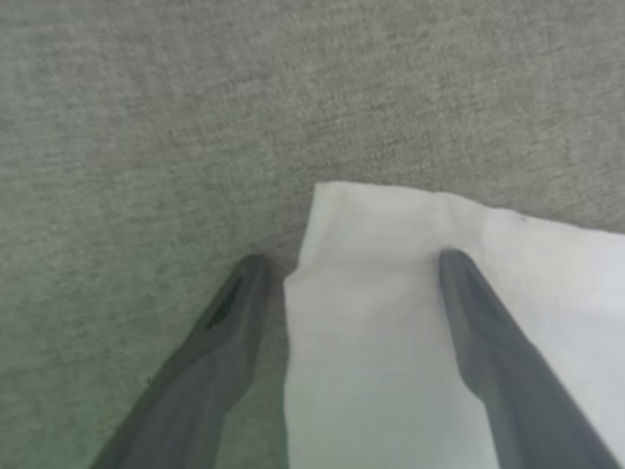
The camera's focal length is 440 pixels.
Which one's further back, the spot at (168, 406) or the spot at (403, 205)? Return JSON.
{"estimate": "spot at (403, 205)"}
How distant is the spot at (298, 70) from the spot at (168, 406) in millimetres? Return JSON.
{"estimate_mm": 65}
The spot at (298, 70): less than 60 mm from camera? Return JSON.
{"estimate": false}
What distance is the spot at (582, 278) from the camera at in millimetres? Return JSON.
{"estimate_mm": 95}
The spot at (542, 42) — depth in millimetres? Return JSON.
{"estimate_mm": 91}
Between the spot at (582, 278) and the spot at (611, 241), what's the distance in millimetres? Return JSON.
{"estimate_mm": 11}
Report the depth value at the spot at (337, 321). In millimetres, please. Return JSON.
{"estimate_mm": 94}
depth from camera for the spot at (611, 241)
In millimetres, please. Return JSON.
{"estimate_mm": 94}
